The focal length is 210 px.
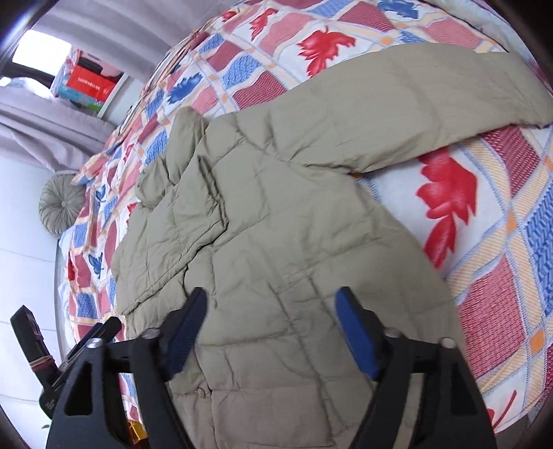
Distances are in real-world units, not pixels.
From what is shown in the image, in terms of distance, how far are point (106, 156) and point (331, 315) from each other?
1018mm

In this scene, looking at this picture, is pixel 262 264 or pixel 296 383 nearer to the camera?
pixel 296 383

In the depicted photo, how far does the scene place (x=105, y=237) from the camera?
578mm

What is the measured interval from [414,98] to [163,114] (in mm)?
572

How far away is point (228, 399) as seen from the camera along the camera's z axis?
0.605 ft

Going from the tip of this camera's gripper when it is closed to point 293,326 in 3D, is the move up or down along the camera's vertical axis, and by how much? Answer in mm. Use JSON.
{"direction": "down", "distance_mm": 46}

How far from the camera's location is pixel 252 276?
0.720 feet

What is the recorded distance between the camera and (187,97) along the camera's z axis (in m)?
0.444

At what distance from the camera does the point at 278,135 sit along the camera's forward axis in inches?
9.24

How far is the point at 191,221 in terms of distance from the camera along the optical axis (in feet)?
0.992

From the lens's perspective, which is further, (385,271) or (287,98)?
(287,98)

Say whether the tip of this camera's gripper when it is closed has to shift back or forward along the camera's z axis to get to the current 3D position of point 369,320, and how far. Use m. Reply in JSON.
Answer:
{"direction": "back", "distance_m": 0.050}

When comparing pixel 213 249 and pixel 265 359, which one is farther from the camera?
pixel 213 249

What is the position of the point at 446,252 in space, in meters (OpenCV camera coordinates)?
(0.151, 0.015, 0.135)

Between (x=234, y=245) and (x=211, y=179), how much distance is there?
0.112m

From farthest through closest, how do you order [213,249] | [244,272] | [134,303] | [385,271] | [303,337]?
1. [134,303]
2. [213,249]
3. [244,272]
4. [303,337]
5. [385,271]

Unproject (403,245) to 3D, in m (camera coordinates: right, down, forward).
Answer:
(0.105, 0.008, 0.143)

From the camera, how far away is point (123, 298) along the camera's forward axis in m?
0.377

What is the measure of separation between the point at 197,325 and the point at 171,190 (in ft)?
1.064

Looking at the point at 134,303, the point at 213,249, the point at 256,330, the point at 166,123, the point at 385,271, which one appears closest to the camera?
the point at 385,271

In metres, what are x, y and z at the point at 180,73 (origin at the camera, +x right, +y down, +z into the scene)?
(-0.304, -0.550, 0.512)

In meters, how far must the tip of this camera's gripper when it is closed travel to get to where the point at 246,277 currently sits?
0.099

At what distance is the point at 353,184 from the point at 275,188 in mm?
84

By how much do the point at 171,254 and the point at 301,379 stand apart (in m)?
0.256

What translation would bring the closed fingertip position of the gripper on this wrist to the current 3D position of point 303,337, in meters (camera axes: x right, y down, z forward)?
(0.028, 0.054, 0.042)

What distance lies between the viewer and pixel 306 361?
0.161 metres

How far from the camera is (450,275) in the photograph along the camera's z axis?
131 millimetres
